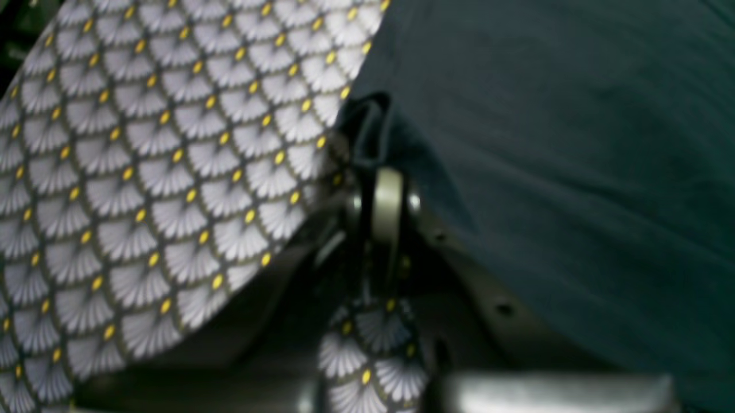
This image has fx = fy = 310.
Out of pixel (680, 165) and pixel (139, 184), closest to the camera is pixel (139, 184).
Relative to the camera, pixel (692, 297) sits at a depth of 0.200 metres.
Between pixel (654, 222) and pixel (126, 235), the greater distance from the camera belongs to pixel (654, 222).
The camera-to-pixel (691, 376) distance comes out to 0.187 metres.
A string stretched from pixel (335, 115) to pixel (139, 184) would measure 0.125 metres.
